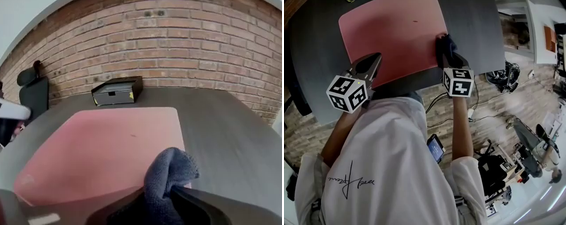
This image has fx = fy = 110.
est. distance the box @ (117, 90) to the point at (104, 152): 0.307 m
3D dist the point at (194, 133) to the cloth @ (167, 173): 0.202 m
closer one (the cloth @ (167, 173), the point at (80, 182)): the cloth @ (167, 173)
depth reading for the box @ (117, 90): 0.477 m
